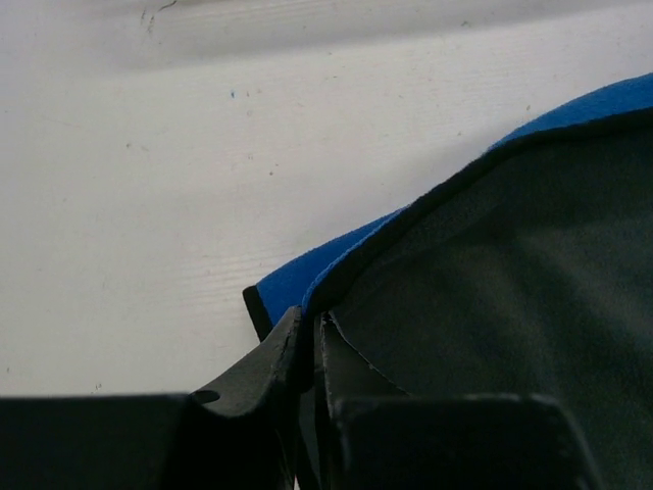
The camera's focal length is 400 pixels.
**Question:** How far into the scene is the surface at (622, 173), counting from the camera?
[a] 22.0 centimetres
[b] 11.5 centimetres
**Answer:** a

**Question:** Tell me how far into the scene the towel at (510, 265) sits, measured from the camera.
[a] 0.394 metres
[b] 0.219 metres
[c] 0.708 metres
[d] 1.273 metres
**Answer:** b

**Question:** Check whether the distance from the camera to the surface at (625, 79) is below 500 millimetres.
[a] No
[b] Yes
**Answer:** b

